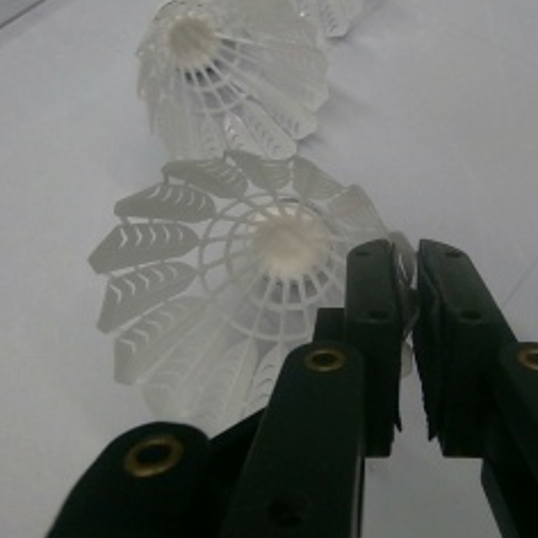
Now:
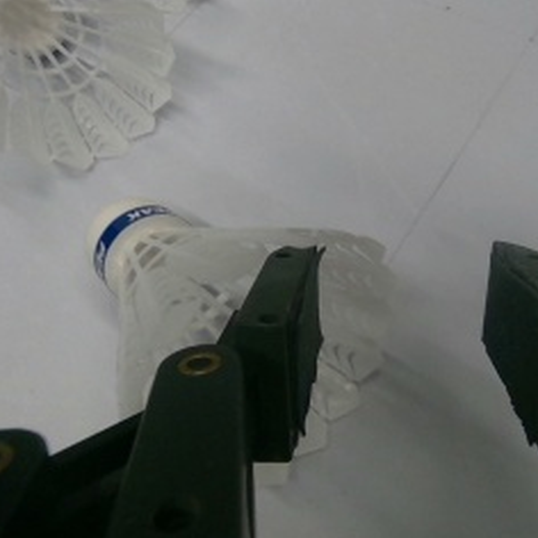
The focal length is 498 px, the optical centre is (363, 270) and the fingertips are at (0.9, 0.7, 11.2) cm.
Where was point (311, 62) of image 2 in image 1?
[439, 112]
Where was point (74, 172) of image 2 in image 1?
[220, 185]
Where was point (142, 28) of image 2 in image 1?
[301, 66]
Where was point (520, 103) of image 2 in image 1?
out of view
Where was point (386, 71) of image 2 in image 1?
[506, 131]
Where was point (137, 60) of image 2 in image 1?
[289, 92]
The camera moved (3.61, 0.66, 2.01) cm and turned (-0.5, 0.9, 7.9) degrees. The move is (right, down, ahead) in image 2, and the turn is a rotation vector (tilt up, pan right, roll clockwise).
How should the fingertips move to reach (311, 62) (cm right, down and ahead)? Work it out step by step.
Match in image 1: (439, 112)
Lens distortion: small
With the camera's turn undone = (439, 112) rotated by (0.5, -0.9, -7.9) degrees = (409, 99)
Shift in x = 409 - 311 = 98 px
Pixels from centre = 409 - 363 = 46 px
Depth = (focal length * move right - pixels from centre * move ahead) / shift = (498 * 3.61 - 46 * 2.01) / 98 = (1797.78 - 92.46) / 98 = 1705.32 / 98 = 17.4 cm
Right of the camera = (x - centre x) * depth / focal length = (311 - 363) * 17.4 / 498 = -1.8 cm
Down from the camera = (y - centre y) * depth / focal length = (62 - 270) * 17.4 / 498 = -7.3 cm
From the fingertips = (right, down, depth) - fingertips = (-1.8, -7.3, 17.4) - (0.9, 0.7, 11.2) = (-2.7, -8.0, 6.2) cm
Is that point where the fingertips would close? no
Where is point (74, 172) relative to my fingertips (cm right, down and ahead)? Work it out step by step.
Match in image 1: (220, 185)
Lens distortion: small
With the camera's turn undone = (220, 185) rotated by (0.5, -0.9, -7.9) degrees = (201, 201)
Shift in x = 201 - 74 = 127 px
Pixels from centre = 201 - 363 = -162 px
Depth = (focal length * move right - pixels from centre * move ahead) / shift = (498 * 3.61 - (-162) * 2.01) / 127 = (1797.78 - (-325.62)) / 127 = 2123.4 / 127 = 16.7 cm
Right of the camera ~ -9.8 cm
Down from the camera ~ -3.4 cm
From the fingertips = (right, down, depth) - fingertips = (-9.8, -3.4, 16.7) - (0.9, 0.7, 11.2) = (-10.7, -4.1, 5.5) cm
Is that point where the fingertips would close? no
